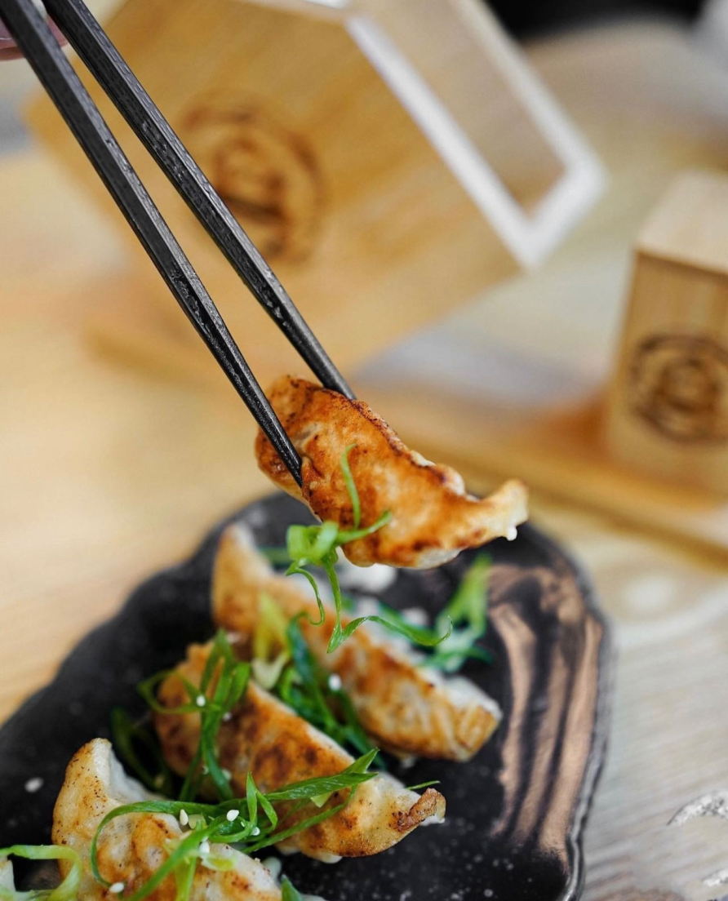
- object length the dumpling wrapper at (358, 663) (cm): 8.2
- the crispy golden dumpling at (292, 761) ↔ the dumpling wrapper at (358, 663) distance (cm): 3.6
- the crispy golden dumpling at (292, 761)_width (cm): 3.0
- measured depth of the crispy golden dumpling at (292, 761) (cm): 31.5
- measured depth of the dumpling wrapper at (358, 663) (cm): 34.1
